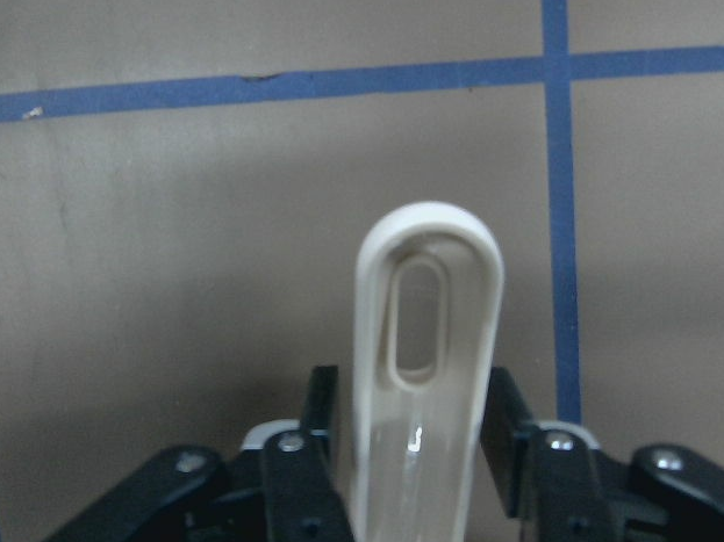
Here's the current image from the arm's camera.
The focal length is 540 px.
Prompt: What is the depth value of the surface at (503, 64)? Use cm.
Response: 20.1 centimeters or so.

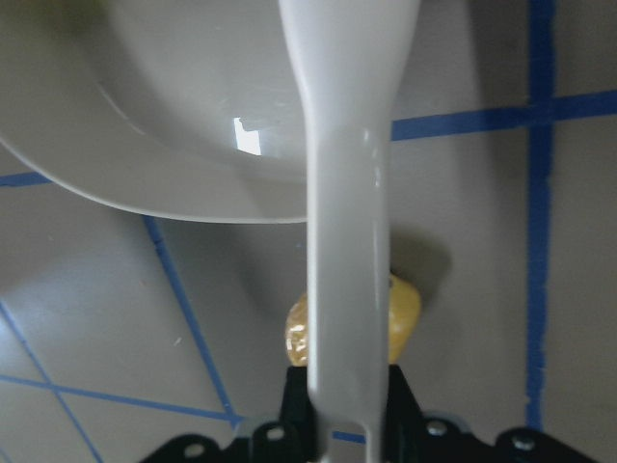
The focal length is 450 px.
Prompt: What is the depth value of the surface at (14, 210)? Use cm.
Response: 34.3 centimeters or so.

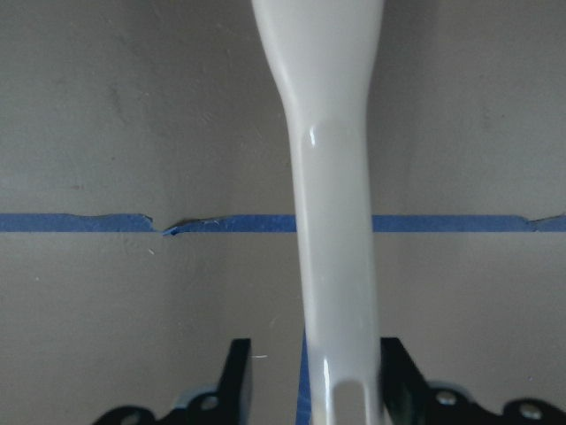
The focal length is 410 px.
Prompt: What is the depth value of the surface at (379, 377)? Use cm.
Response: 14.2 centimeters or so.

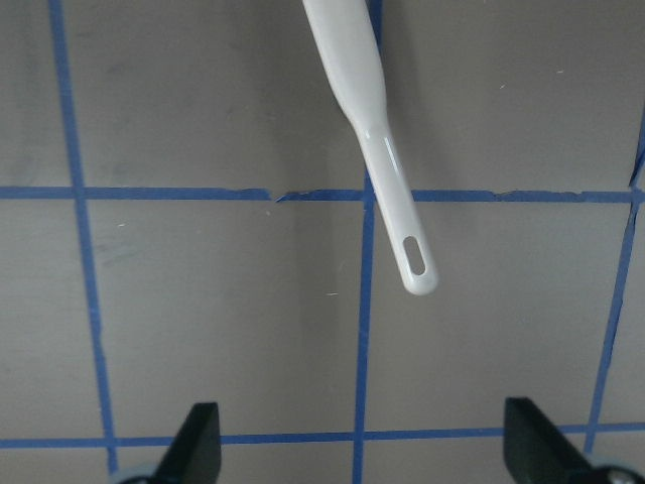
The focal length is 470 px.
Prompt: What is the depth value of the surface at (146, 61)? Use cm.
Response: 35.5 centimeters or so.

